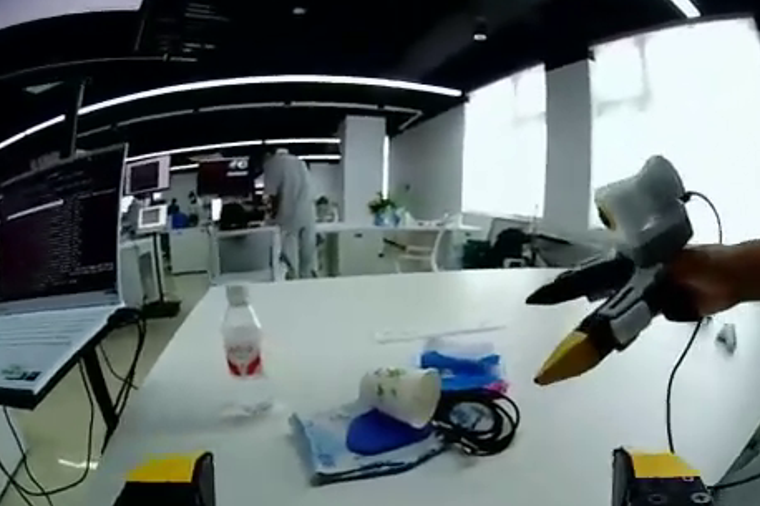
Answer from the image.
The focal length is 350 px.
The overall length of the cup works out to 9.7 cm.
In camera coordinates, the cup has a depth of 38.7 cm.
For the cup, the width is 5.8 cm.
